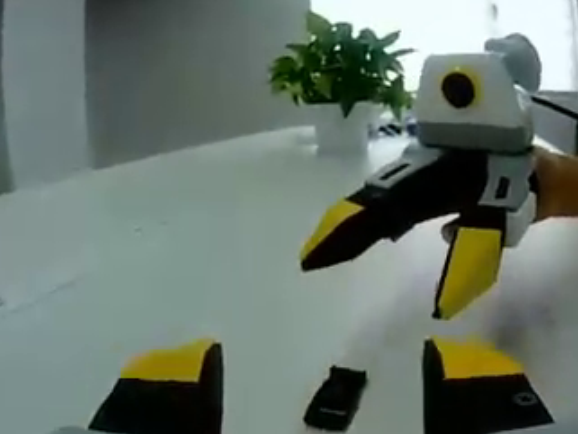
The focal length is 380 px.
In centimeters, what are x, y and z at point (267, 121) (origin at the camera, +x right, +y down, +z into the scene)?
(-15.8, -67.8, 266.5)

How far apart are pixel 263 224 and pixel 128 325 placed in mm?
237

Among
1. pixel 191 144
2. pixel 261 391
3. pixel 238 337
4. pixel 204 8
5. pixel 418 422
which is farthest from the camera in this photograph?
pixel 191 144

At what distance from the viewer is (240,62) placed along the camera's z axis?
8.586 feet

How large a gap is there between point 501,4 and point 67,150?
3197 mm

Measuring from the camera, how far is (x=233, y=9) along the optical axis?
251.6 cm

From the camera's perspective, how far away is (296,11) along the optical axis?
231.7 cm

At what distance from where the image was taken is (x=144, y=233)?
456 mm

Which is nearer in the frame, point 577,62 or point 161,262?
point 161,262

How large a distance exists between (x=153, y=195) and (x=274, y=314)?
44.5cm

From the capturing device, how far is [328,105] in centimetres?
90.7

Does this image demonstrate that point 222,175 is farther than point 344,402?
Yes

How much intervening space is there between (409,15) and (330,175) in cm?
189.5

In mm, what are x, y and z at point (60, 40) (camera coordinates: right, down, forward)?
(-1770, -1266, 2287)

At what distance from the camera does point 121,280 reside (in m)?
0.330

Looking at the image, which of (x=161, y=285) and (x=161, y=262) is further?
(x=161, y=262)

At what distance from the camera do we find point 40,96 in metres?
2.266

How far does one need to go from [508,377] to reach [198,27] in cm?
312.1

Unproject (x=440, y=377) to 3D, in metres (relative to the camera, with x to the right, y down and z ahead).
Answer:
(0.038, 0.043, 0.088)

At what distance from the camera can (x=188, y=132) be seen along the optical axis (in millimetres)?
3032

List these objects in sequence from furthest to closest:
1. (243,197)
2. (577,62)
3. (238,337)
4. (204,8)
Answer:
(204,8) → (577,62) → (243,197) → (238,337)

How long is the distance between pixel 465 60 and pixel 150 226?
0.416m

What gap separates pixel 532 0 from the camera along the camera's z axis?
5.460ft
